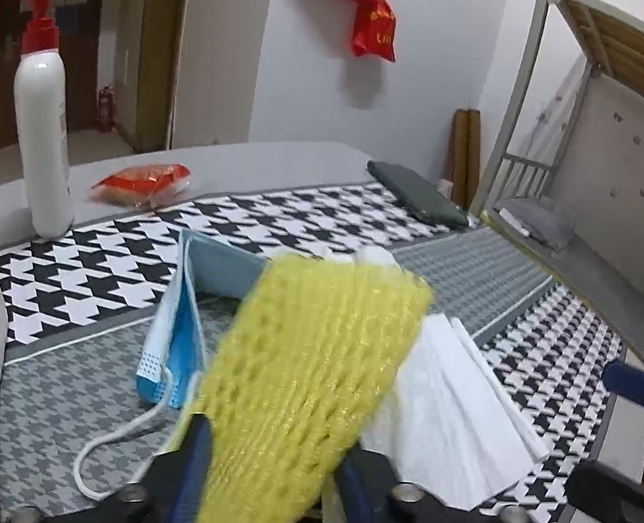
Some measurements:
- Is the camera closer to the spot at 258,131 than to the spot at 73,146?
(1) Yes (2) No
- (1)
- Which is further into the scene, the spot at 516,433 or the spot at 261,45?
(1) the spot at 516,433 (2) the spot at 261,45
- (2)
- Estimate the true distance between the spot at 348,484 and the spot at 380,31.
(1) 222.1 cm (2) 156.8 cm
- (2)
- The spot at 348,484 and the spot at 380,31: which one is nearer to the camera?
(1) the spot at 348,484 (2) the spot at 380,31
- (1)
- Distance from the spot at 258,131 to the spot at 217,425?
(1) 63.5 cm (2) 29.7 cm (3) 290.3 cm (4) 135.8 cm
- (4)
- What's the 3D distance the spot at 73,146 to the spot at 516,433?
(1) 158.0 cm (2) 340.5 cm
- (2)
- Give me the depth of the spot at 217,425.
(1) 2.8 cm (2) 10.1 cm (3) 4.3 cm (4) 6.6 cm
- (2)
